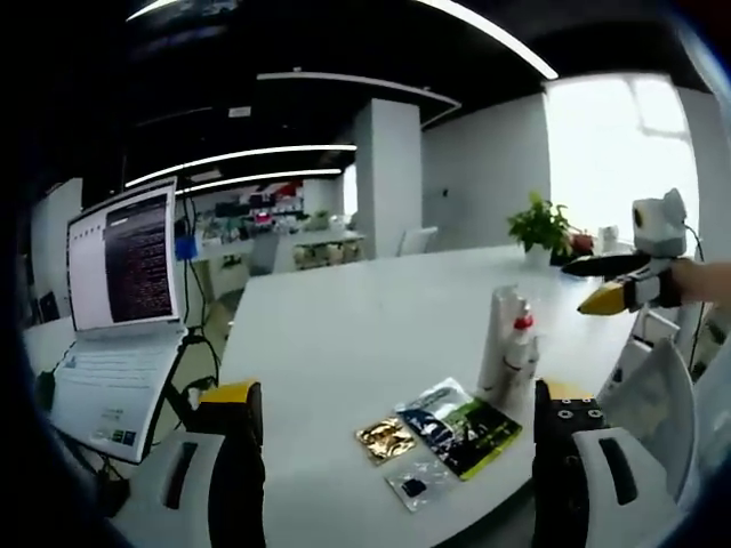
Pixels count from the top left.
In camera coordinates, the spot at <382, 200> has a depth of 2.79 m.
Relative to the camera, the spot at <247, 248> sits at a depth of 2.23 m.
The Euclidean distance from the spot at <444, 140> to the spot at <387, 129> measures 1.02 m.
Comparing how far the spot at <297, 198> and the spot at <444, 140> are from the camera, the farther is the spot at <297, 198>.
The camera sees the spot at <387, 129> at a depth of 2.53 m.
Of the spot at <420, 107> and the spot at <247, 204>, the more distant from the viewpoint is the spot at <247, 204>.
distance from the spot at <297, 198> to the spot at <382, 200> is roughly 3.15 m
